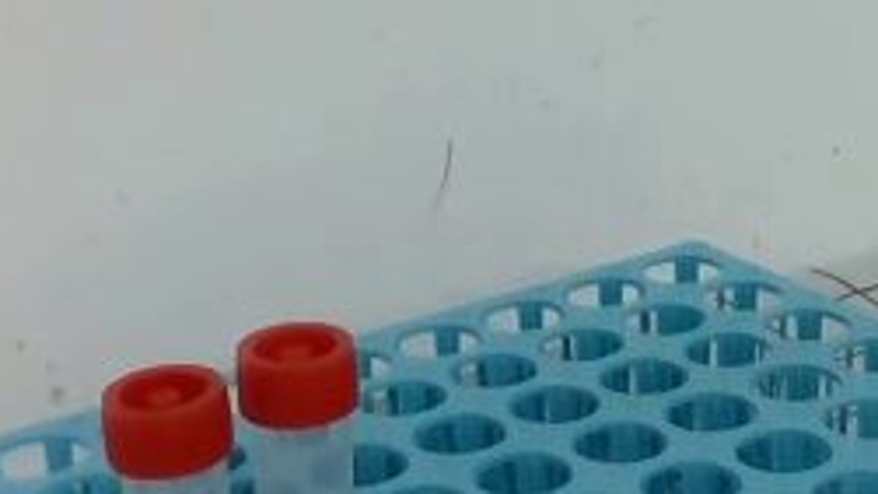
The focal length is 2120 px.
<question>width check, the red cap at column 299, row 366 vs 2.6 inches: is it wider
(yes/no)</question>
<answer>no</answer>
